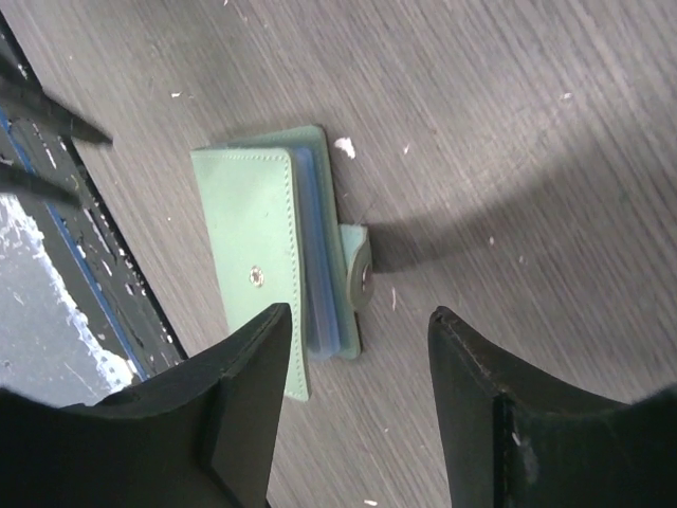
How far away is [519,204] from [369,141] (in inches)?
2.40

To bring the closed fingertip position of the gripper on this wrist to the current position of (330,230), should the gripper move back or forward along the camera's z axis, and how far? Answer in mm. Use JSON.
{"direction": "forward", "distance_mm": 38}

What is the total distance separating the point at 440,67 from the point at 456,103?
0.042 feet

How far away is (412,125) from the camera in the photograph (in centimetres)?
16.2

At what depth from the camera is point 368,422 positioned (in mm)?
222

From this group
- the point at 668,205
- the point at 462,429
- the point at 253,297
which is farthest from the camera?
the point at 253,297

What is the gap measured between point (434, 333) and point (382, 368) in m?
0.083

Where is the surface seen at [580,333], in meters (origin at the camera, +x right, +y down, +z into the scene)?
(0.081, 0.027, 0.147)

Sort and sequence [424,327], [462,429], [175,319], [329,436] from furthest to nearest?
[175,319]
[329,436]
[424,327]
[462,429]

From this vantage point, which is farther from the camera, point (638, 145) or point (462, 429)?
point (638, 145)

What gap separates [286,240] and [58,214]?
26.1 centimetres

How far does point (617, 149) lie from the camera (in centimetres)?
12.6

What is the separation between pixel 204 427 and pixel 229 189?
0.456ft

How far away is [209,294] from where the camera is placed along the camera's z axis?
0.270 metres

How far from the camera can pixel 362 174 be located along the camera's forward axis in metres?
0.181

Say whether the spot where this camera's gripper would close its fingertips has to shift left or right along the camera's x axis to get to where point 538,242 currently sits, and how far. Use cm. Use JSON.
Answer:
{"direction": "right", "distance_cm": 6.0}

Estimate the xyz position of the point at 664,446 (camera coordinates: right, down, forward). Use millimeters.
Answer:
(26, 15, 35)

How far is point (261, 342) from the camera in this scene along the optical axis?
0.108 metres

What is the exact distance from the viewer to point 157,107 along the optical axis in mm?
246

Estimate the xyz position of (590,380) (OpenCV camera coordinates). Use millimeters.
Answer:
(86, 43, 149)

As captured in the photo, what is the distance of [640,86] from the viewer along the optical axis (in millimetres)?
118

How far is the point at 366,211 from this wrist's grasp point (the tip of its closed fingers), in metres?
0.052

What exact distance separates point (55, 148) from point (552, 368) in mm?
342

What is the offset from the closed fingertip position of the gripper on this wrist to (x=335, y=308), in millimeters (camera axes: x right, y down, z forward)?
(-7, 3, 48)

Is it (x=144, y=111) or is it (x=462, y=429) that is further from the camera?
(x=144, y=111)

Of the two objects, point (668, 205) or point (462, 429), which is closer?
point (462, 429)

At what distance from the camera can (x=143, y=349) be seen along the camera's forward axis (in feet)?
1.130
